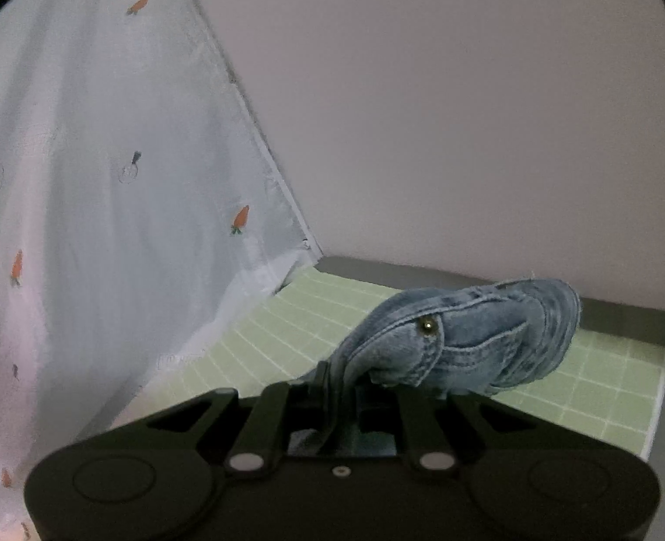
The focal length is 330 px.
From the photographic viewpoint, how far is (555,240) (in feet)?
1.056

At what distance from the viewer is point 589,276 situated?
0.300m

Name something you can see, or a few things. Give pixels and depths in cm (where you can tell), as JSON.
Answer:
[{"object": "mat", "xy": [294, 329], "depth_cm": 52.8}, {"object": "jeans", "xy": [469, 338]}]

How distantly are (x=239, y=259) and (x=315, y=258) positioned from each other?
17.1 cm

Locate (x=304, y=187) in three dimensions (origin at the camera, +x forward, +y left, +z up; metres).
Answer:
(0.639, 0.057, 0.167)

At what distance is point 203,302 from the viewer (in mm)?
625

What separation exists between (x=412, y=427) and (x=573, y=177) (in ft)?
1.119

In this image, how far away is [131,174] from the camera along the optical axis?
49.9cm

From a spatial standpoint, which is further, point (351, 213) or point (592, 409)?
point (351, 213)

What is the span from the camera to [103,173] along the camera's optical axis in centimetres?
46.3

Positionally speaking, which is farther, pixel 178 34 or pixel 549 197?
pixel 178 34

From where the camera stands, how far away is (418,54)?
1.015ft

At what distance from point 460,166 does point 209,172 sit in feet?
1.538

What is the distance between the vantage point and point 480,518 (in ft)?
0.118

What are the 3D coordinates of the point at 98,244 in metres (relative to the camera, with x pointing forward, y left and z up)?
(0.475, 0.425, 0.054)

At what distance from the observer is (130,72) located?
450mm

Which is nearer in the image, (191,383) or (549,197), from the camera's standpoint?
(549,197)

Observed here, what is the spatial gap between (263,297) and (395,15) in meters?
0.573
